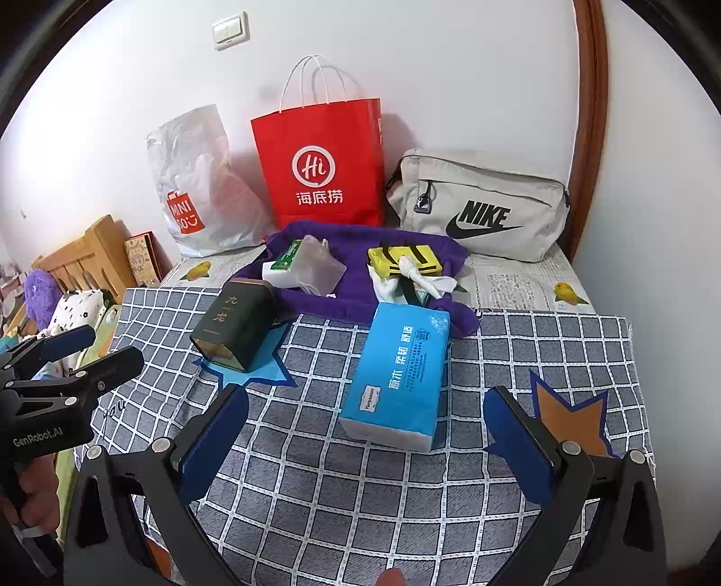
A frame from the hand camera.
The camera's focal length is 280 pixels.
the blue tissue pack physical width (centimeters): 8.6
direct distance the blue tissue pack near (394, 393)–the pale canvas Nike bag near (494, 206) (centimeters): 37.9
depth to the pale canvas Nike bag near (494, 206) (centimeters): 43.5
